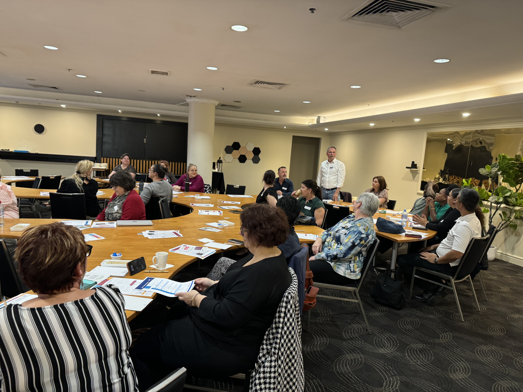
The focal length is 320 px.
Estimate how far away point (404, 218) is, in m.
4.941
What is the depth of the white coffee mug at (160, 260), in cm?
223.6
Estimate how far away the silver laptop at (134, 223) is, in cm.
346.3
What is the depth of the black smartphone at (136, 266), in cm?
218.4
